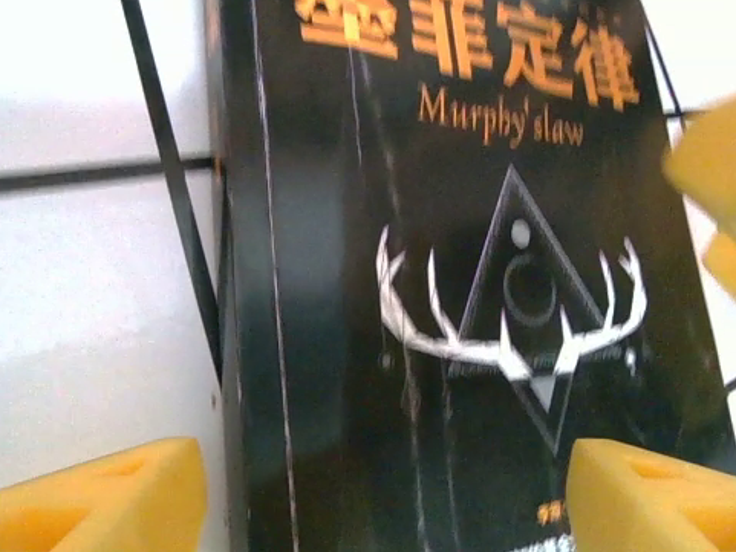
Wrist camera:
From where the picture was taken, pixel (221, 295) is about 12.0 centimeters away.
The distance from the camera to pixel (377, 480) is 11.9 centimeters.
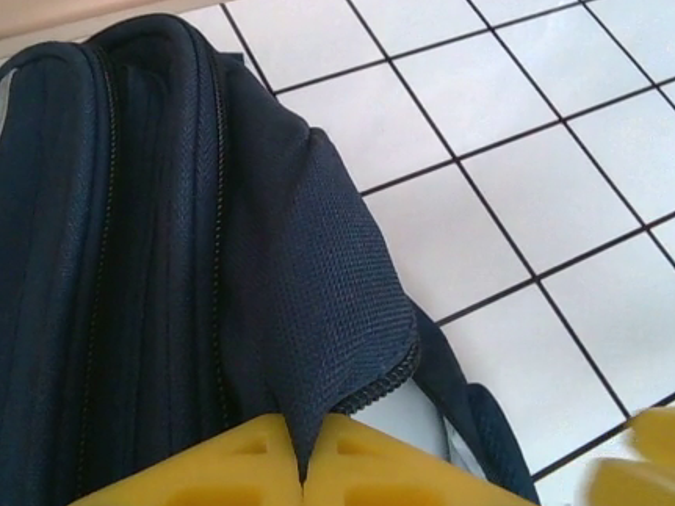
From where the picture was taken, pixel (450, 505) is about 6.9 centimeters away.
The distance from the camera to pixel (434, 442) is 35.8 centimeters.
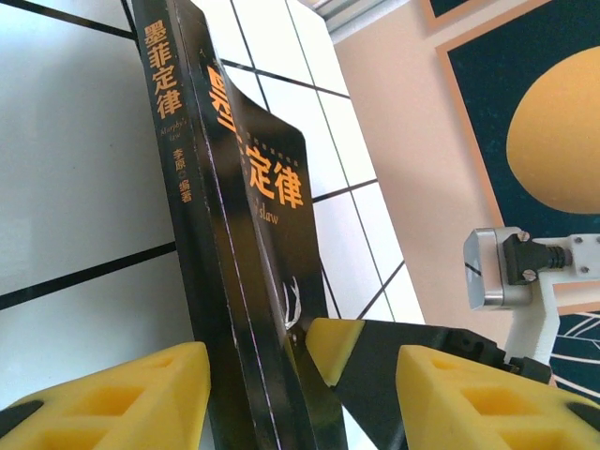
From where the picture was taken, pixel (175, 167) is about 11.5 centimeters away.
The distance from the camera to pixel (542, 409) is 6.2 centimeters.
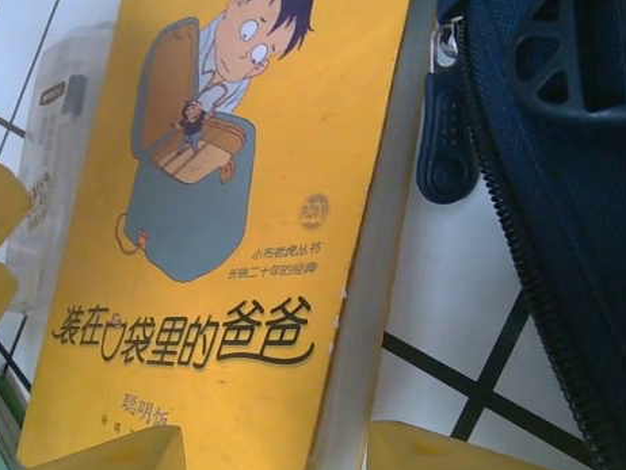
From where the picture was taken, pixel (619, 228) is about 9.1 centimeters away.
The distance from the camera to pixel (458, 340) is 12.6 centimeters.
